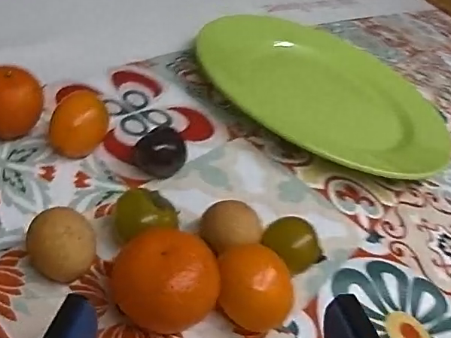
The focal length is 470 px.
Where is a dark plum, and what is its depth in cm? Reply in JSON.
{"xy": [161, 152], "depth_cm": 22.7}
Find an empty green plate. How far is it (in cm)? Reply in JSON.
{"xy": [325, 95], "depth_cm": 36.2}
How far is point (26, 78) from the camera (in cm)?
22.1
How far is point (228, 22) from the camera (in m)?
0.382
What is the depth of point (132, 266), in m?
0.162
